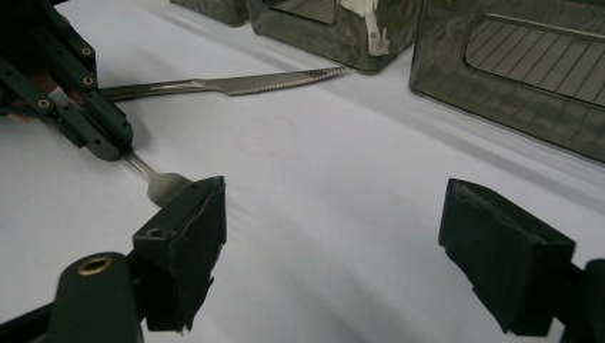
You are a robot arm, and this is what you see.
<question>Please report how much more distance separates the camera from the spot at pixel <327, 82> than from the spot at pixel <96, 263>. Roughly is fine.</question>
<answer>178 mm</answer>
<question>From the camera's point of view, is the spot at pixel <347, 172> or the spot at pixel <380, 297> farther away?</question>
<answer>the spot at pixel <347, 172></answer>
<question>Give me the depth of the spot at pixel <467, 175>. Roughly is fine.</question>
<answer>168 mm</answer>
<question>How far do you reckon the spot at pixel <434, 172> is from the spot at pixel <256, 182>? Roughly is fine.</question>
<answer>102 mm</answer>
<question>From this vantage point, how far off is the spot at pixel <256, 182>? Roughly is fine.</question>
<answer>186 mm</answer>
<question>How far into the scene is the spot at pixel <434, 172>, counting from the camera? Roughly is fine.</question>
<answer>172 mm</answer>
